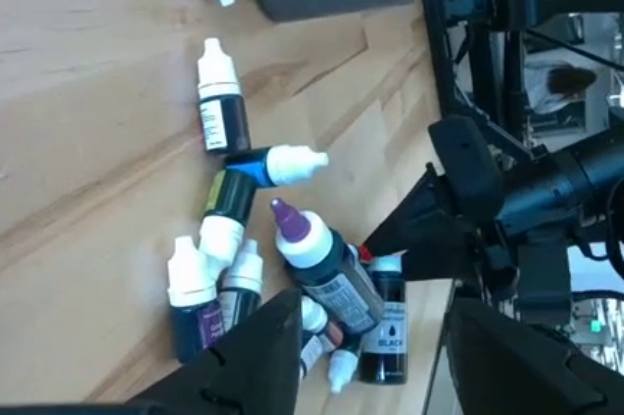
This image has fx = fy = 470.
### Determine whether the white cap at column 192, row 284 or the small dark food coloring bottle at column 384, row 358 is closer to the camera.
Pretty sure it's the white cap.

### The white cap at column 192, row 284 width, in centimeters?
It's about 1.1 centimeters across.

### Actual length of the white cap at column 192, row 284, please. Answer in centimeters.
Around 2.2 centimeters long.

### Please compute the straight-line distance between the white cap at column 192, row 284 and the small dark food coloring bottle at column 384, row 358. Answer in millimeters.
~153 millimeters

